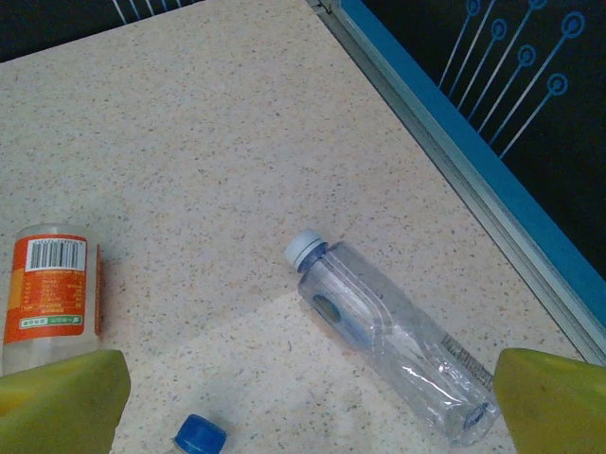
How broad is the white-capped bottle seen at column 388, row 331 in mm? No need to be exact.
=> Around 52 mm.
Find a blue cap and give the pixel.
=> column 200, row 436
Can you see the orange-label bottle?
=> Yes.
